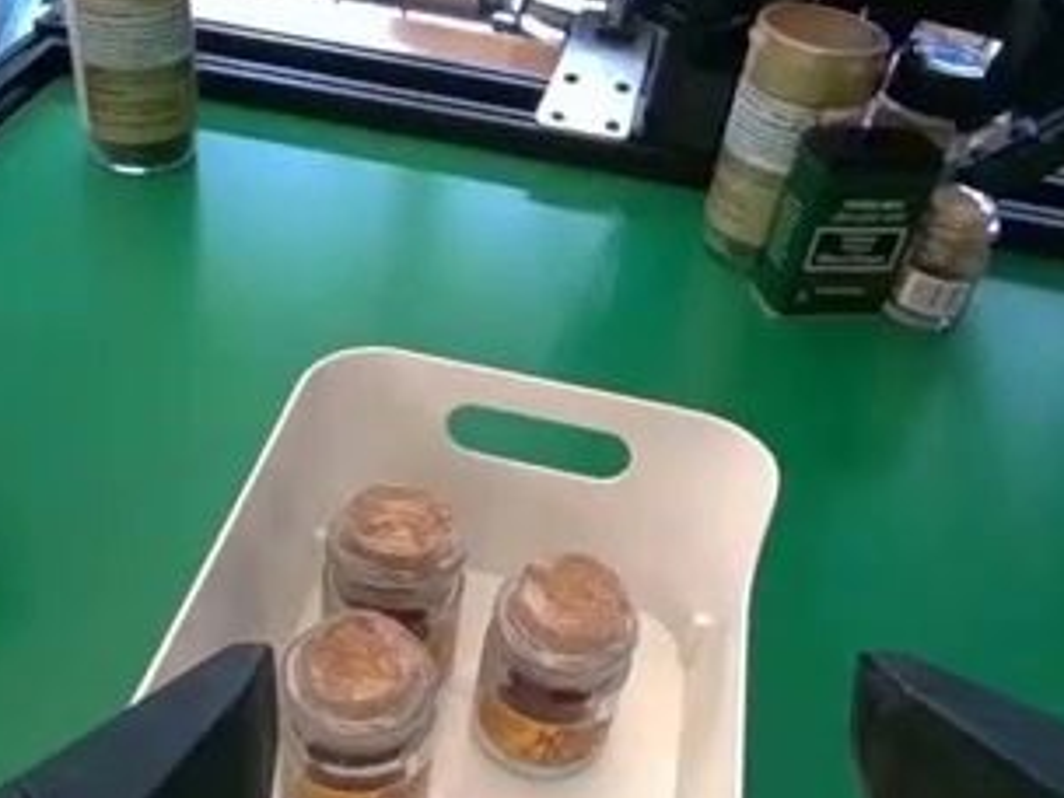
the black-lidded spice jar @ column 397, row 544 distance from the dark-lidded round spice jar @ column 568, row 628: 5.2 cm.
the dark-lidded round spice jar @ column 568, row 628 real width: 4.0 cm.
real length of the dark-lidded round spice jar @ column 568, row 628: 6.4 cm.
